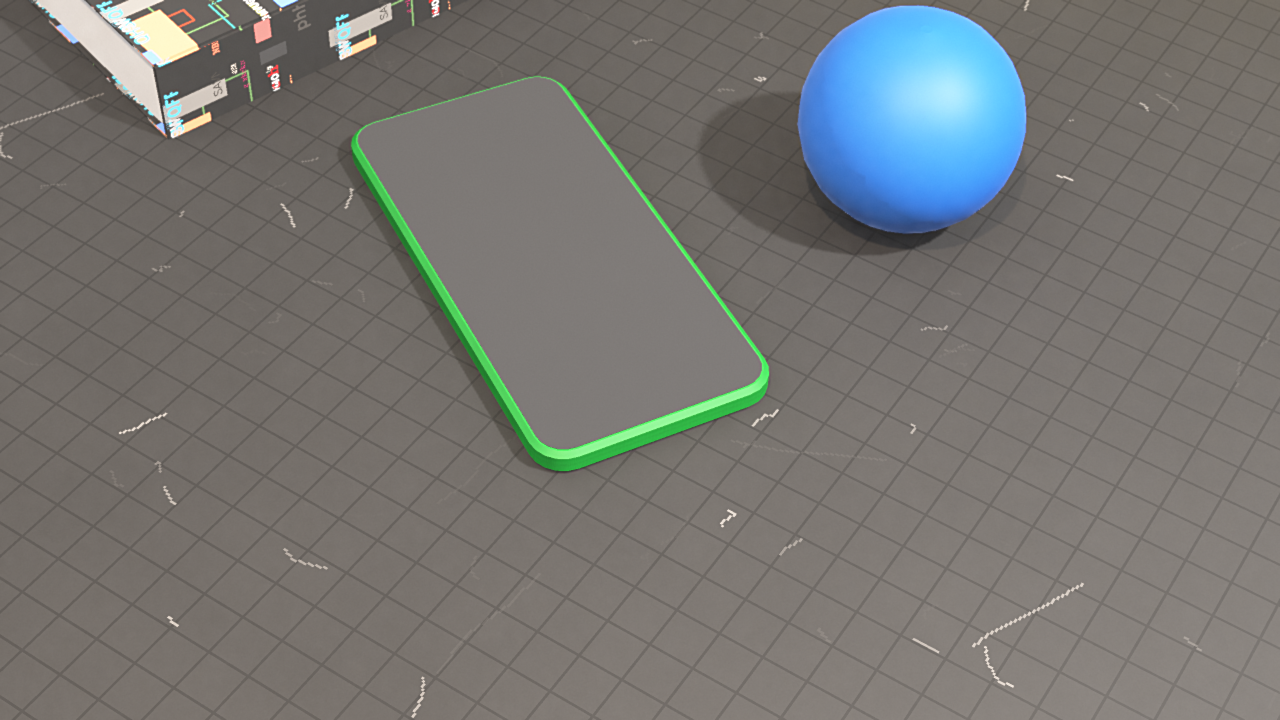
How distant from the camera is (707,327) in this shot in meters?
0.56

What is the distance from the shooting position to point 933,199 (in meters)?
0.56

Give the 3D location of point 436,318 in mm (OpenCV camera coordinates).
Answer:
(-59, -12, 569)

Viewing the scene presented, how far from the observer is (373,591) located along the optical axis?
50.3 cm

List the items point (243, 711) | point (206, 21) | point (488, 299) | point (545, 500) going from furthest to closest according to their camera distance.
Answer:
point (206, 21)
point (488, 299)
point (545, 500)
point (243, 711)

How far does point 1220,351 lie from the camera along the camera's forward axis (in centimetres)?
57.0

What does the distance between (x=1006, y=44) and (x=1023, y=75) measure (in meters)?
0.02

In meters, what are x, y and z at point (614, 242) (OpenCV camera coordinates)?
(-0.007, -0.035, 0.581)

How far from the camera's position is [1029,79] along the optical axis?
652 mm

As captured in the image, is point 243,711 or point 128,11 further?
point 128,11

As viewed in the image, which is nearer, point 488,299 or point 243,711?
point 243,711

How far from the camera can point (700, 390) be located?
54.3cm

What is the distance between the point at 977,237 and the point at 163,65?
25.2 centimetres

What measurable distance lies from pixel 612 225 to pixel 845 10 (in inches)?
5.59

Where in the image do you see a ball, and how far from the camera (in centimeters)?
(912, 119), 55.2 centimeters

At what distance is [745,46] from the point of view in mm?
659

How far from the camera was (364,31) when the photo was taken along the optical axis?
2.124 feet

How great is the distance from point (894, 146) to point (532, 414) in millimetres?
127
